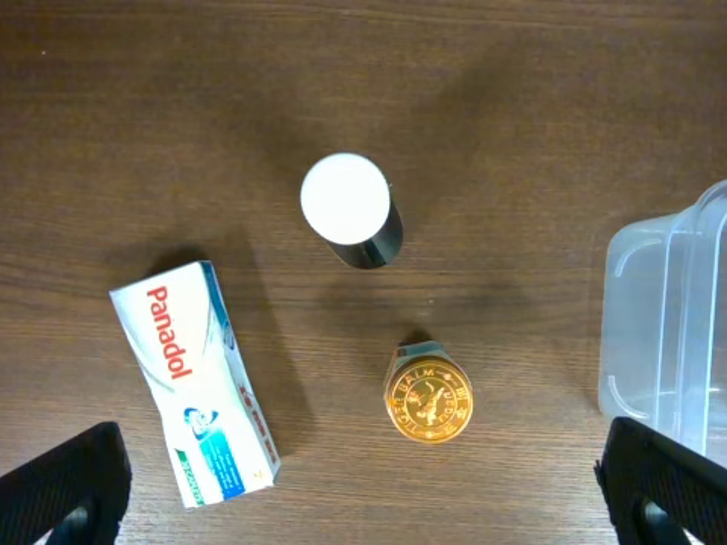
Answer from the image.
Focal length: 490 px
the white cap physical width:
3.1 cm
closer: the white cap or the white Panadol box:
the white cap
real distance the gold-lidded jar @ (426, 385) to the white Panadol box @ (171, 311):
13.2 cm
